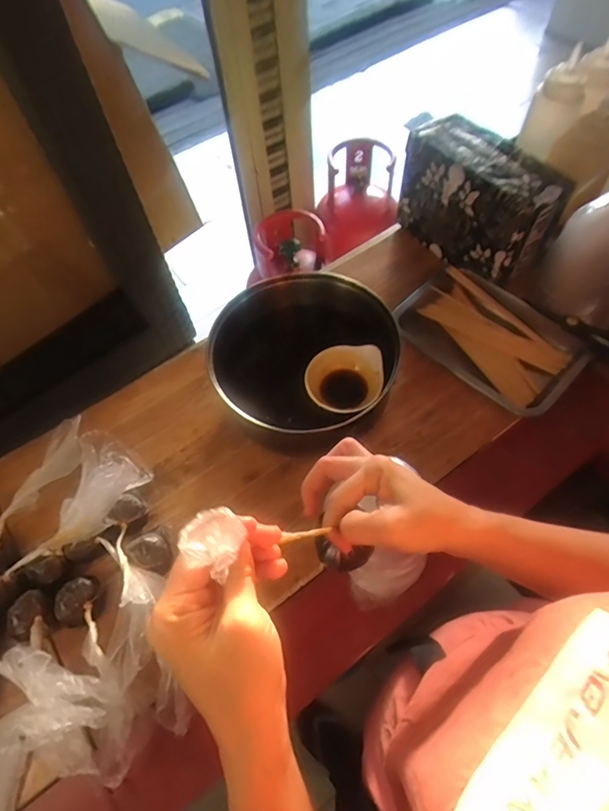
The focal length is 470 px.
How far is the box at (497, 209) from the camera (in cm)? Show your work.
Endpoints: (404, 158), (555, 230)
Physical size ≈ 27.5 cm
Size in the image = √((555 - 404)² + (230 - 158)²) = 167 px
Depth = focal length × physical size / size in the image = 470 × 27.5 / 167 = 77.4 cm
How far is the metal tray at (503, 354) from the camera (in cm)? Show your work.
Endpoints: (418, 288), (565, 391)
Physical size ≈ 27.3 cm
Size in the image = √((565 - 418)² + (391 - 288)²) = 179 px
Depth = focal length × physical size / size in the image = 470 × 27.3 / 179 = 71.7 cm
